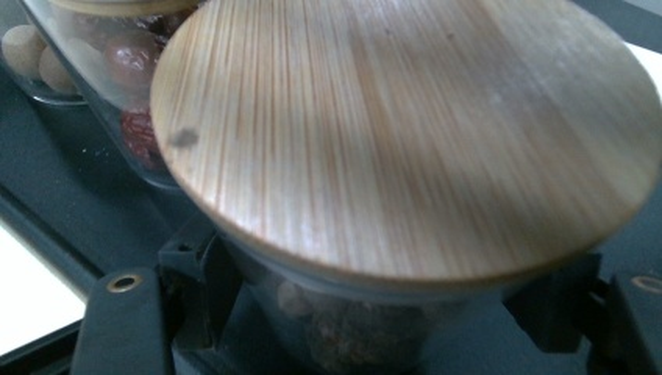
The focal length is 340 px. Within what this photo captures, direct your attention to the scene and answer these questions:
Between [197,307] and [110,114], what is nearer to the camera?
[197,307]

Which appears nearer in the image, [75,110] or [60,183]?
[60,183]

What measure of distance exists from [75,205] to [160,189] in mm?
27

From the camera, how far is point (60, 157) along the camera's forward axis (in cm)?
13.3

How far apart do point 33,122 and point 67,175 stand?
1.86 inches

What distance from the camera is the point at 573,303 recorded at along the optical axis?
0.210 feet

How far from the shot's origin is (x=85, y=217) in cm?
11.3

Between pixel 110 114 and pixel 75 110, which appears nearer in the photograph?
pixel 110 114

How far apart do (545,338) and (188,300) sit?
71 millimetres

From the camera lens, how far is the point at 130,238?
10.9cm

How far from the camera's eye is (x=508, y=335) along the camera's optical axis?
0.098 metres

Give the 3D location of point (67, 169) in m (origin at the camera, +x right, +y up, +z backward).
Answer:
(-0.100, 0.007, -0.129)

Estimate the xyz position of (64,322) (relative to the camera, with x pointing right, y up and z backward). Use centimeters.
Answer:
(-8.8, -4.5, -11.2)

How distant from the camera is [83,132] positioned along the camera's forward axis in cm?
14.7

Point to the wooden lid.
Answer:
[406,132]

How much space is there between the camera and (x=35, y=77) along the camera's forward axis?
148 millimetres

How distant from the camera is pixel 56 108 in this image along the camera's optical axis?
0.155 m

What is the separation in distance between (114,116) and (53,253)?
4.8 centimetres
